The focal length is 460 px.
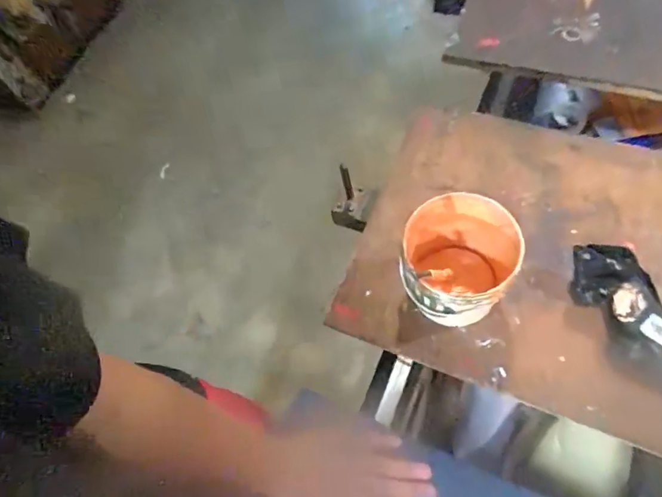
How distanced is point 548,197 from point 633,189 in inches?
4.17

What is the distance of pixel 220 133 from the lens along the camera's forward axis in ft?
6.180

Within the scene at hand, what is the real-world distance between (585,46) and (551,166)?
0.892ft

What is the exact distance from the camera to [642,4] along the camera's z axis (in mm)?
803

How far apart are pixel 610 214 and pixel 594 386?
23.1 centimetres

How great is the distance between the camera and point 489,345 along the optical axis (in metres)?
0.563

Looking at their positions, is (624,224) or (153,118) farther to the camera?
(153,118)

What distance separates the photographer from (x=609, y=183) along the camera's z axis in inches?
24.77

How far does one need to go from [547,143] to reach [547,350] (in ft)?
0.993

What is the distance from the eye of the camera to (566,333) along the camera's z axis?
1.849 feet

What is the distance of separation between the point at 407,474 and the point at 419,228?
279 mm

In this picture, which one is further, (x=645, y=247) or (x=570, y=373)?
(x=645, y=247)

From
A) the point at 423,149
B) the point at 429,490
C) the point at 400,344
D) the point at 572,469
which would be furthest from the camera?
the point at 572,469

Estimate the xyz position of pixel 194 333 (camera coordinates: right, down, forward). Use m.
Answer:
(-0.474, 0.295, 1.612)

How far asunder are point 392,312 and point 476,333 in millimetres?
104

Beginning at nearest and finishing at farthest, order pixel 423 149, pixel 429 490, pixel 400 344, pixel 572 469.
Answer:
pixel 429 490, pixel 400 344, pixel 423 149, pixel 572 469

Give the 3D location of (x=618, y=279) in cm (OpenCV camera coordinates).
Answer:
(34.1, 3.6, 55.1)

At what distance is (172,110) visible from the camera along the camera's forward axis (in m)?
1.849

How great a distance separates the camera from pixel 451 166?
0.707 meters

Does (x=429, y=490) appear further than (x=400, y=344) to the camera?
No

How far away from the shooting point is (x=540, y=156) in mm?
662

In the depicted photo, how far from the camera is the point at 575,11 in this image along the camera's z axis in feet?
2.692

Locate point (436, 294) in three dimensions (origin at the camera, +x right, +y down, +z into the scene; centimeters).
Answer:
(10.9, 4.7, 48.0)
